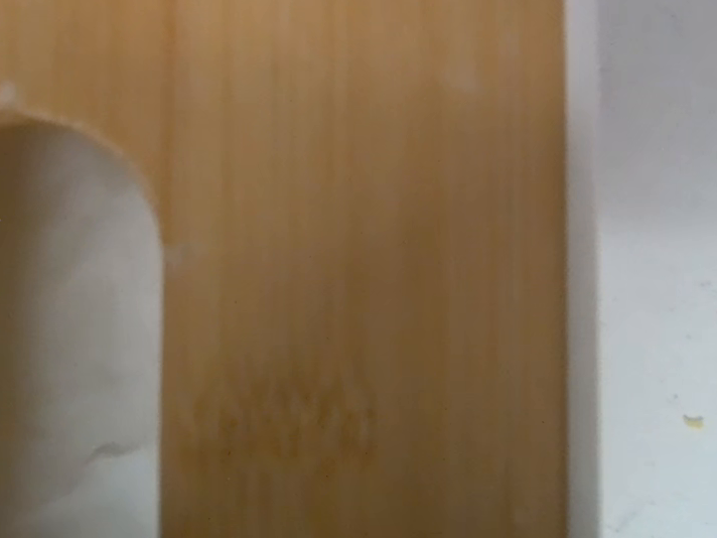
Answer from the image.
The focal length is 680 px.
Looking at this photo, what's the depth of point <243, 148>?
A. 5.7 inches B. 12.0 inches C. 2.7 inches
C
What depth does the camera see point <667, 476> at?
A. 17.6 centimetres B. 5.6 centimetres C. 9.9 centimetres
A
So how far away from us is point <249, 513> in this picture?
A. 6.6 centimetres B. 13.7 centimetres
A
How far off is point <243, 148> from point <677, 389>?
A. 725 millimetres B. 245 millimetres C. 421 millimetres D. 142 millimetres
D
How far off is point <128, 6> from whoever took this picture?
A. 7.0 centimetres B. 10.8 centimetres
A
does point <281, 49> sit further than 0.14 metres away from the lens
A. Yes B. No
B
